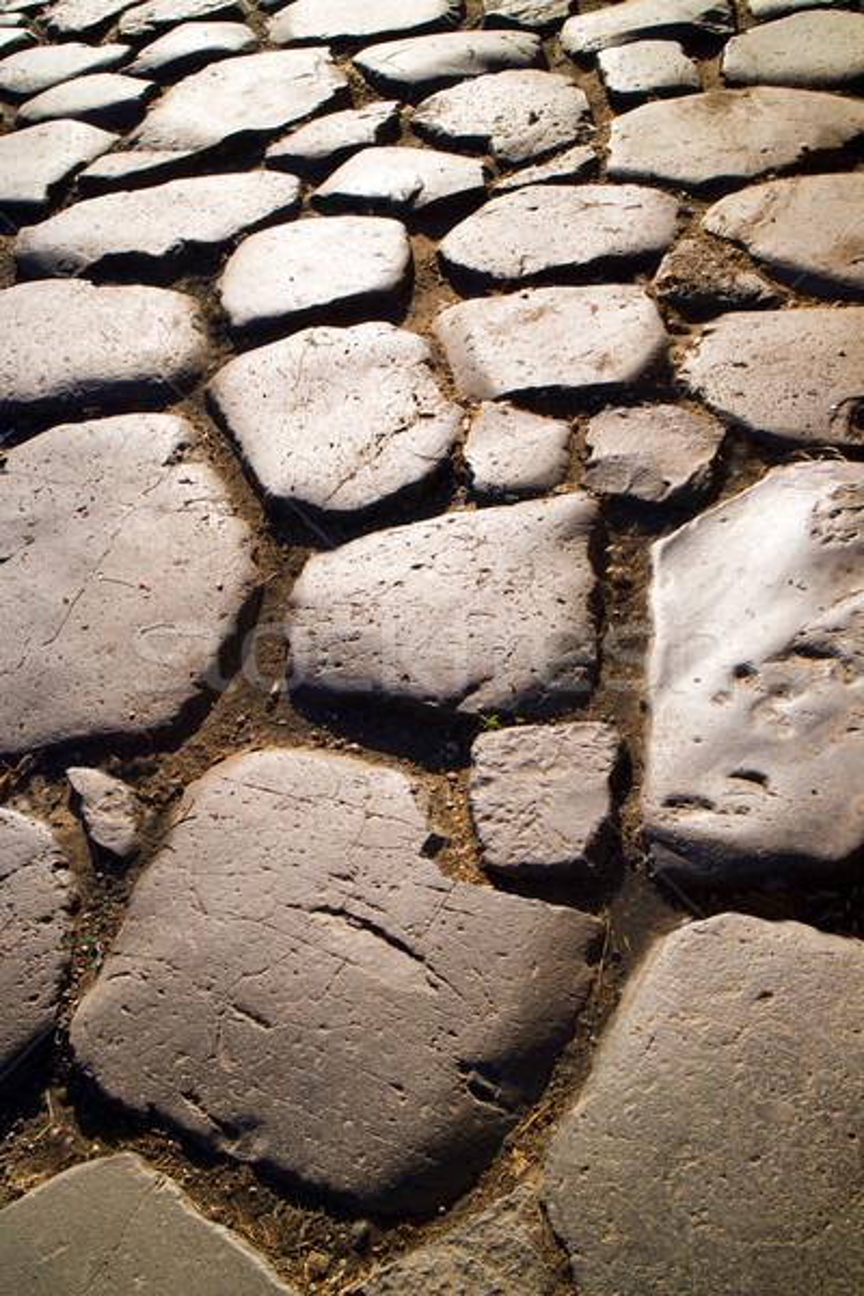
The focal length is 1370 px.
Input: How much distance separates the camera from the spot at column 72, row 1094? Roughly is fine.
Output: ~156 cm
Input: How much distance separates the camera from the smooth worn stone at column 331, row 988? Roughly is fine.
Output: ~155 cm
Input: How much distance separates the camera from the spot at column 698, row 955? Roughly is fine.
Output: ~151 cm
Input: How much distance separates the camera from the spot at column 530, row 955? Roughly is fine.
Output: ~154 cm
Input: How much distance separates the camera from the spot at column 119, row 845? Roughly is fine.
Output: ~172 cm
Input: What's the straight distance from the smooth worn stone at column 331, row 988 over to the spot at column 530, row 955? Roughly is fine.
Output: ~23 cm
